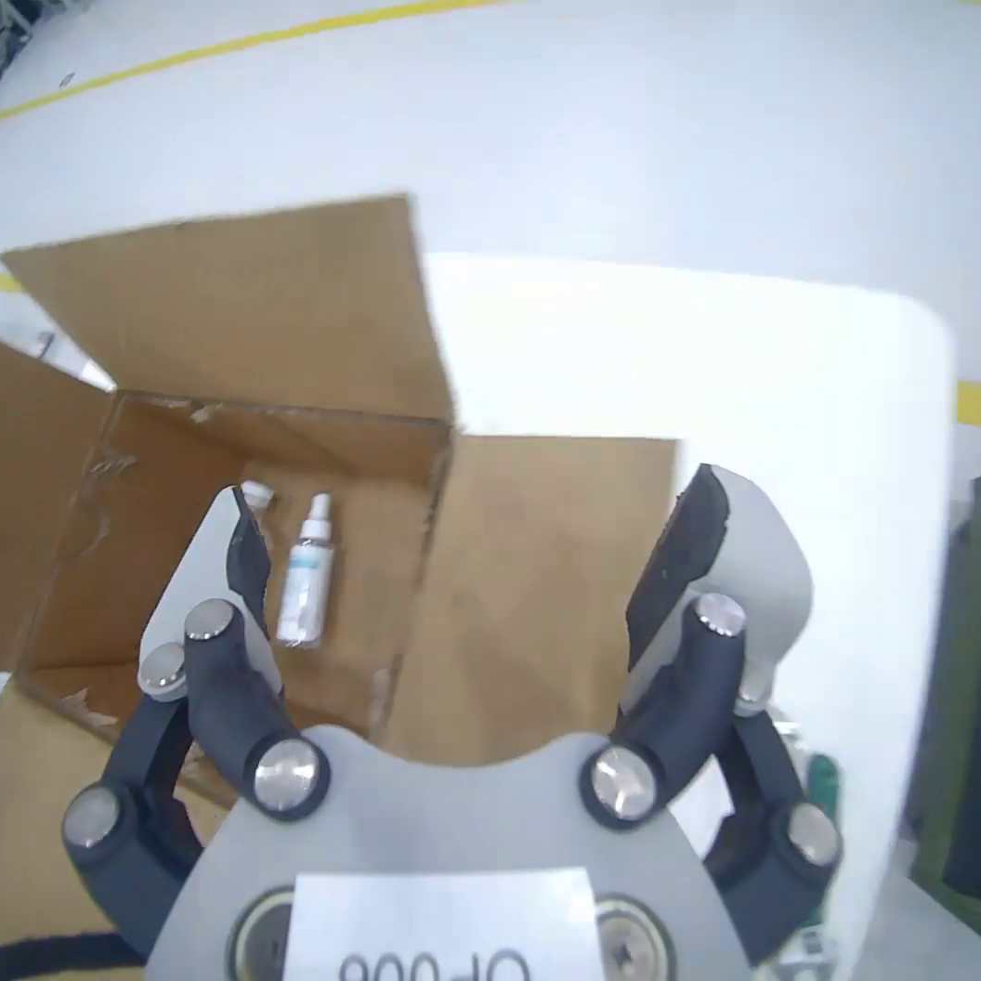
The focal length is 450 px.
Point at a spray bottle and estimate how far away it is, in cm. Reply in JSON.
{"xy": [308, 576], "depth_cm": 40.7}
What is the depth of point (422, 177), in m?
1.395
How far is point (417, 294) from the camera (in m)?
0.202
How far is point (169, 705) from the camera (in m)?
0.078
